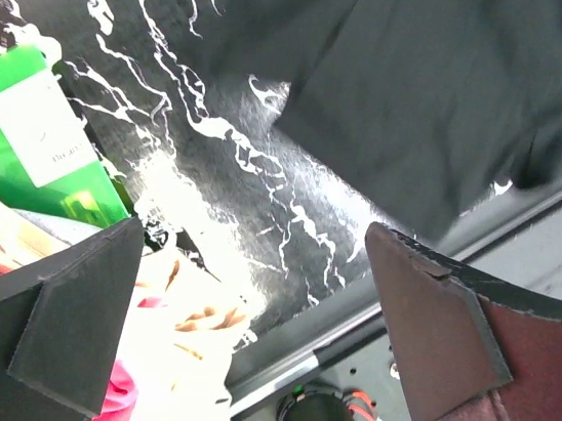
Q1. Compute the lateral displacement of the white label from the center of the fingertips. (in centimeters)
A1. Left by 16.0 centimeters.

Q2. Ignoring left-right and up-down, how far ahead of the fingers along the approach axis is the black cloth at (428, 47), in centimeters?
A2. 20.0 centimeters.

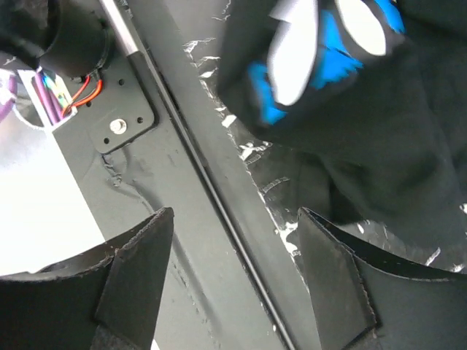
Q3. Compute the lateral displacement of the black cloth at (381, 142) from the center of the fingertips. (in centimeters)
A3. Right by 9.2 centimeters.

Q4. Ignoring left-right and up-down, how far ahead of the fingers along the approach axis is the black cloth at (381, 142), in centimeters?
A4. 4.8 centimeters.

